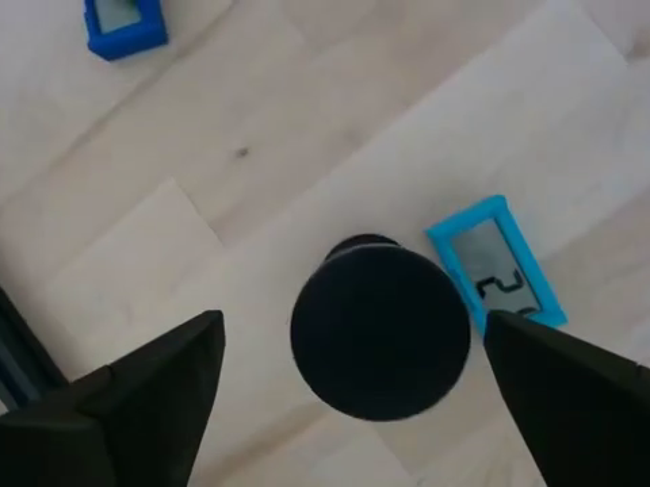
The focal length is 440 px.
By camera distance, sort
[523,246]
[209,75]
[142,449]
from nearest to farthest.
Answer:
1. [142,449]
2. [523,246]
3. [209,75]

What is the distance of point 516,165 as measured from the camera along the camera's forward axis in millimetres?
198

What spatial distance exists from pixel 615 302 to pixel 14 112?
0.303 metres

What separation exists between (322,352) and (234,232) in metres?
0.119

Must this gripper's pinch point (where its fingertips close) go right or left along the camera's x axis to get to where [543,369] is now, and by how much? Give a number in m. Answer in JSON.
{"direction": "right", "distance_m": 0.035}

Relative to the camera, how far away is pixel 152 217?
21.4 cm

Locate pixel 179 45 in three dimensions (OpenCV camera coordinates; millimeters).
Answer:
(-70, -96, 210)

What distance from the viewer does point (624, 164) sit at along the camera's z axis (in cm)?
19.4

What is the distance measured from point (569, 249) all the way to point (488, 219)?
0.039m

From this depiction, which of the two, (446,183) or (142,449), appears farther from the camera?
(446,183)

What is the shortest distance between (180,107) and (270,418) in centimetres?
15.7

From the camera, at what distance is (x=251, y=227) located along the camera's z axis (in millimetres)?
210

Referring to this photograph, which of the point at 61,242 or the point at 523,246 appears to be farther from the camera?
the point at 61,242

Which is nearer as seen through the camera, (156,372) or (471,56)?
(156,372)

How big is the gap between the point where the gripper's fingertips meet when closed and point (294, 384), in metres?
0.114

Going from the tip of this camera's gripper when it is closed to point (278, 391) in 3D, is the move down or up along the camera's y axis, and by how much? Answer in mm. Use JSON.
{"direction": "down", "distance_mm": 52}

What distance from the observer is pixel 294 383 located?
210 mm

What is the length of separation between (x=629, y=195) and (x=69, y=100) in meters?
0.267

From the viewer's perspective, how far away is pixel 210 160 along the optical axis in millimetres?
210

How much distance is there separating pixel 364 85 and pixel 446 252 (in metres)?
0.084

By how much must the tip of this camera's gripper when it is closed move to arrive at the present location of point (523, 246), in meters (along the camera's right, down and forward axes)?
(0.076, -0.019, 0.076)

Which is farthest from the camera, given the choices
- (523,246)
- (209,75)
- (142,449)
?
(209,75)

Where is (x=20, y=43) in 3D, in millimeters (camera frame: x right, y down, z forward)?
(-154, -101, 217)

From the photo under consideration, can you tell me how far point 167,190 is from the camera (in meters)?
0.213

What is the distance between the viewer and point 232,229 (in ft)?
0.690

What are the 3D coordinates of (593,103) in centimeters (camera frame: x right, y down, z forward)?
(11.7, -6.1, 19.5)

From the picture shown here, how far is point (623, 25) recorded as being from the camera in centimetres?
19.3
